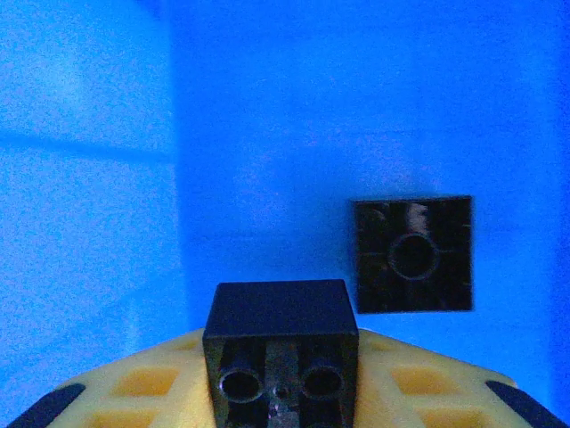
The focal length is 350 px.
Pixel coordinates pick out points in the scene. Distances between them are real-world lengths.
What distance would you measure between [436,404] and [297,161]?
0.263ft

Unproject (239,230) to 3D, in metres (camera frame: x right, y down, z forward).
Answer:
(-0.014, 0.005, 0.122)

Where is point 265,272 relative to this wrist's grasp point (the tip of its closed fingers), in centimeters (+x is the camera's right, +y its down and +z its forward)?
(-0.6, -1.5, 3.0)

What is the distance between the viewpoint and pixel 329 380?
0.072 metres

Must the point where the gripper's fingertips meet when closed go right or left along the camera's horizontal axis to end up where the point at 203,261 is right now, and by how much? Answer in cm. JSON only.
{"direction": "left", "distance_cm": 2.8}

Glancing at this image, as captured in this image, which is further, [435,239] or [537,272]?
[537,272]

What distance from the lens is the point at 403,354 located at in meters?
0.073

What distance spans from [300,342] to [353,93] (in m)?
0.081

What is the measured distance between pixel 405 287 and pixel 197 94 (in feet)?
0.295

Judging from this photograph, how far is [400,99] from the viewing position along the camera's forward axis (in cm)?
11.2

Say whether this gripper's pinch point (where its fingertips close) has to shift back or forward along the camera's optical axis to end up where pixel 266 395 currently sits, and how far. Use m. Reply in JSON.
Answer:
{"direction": "back", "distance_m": 0.019}

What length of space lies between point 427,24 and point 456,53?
0.51 inches

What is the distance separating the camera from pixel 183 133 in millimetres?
120

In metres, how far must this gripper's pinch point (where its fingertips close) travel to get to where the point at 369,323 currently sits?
0.041

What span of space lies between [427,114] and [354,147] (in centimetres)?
2.6

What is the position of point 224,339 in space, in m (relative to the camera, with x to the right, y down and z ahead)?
(-0.011, 0.025, 0.071)

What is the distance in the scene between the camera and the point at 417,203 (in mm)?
94

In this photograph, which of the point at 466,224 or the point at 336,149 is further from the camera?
the point at 336,149

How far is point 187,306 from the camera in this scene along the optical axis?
126 mm

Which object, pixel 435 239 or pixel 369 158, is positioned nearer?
pixel 435 239

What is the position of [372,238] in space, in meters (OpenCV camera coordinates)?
(0.025, 0.006, 0.096)

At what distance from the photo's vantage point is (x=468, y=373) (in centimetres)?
6.5

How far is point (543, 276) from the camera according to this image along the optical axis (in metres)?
0.114

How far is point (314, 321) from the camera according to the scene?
7.3cm

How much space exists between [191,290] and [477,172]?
0.345 feet
